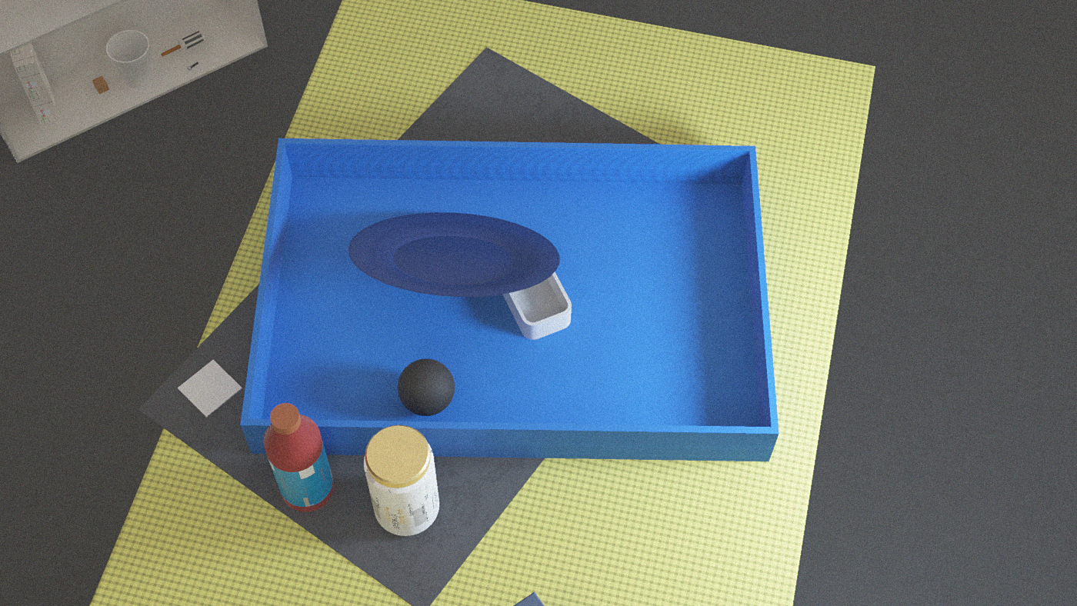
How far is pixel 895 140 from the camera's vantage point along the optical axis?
2.88 m

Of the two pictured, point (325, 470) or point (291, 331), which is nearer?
point (325, 470)

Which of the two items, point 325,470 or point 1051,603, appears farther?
point 1051,603

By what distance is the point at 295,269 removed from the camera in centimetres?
176.9

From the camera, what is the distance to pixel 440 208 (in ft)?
5.97

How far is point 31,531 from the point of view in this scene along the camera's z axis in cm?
242.6

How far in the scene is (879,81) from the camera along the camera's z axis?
9.689ft

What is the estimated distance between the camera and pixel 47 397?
255.8 centimetres

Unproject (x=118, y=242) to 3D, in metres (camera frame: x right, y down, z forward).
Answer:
(-0.809, -0.116, 2.730)

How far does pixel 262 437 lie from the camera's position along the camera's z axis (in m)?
1.60

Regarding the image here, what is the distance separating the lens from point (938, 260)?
8.950ft

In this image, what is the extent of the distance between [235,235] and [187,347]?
25.6cm

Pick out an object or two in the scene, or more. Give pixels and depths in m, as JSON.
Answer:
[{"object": "ball", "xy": [425, 387], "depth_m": 1.616}, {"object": "jar", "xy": [401, 480], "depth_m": 1.471}]

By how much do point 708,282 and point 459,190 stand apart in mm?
342

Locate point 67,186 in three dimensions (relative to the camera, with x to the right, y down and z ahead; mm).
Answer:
(-929, -230, 2797)

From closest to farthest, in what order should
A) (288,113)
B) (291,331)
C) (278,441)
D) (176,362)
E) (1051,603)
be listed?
(278,441)
(291,331)
(1051,603)
(176,362)
(288,113)

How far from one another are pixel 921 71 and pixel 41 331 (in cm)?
183.4

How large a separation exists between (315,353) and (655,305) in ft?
1.37
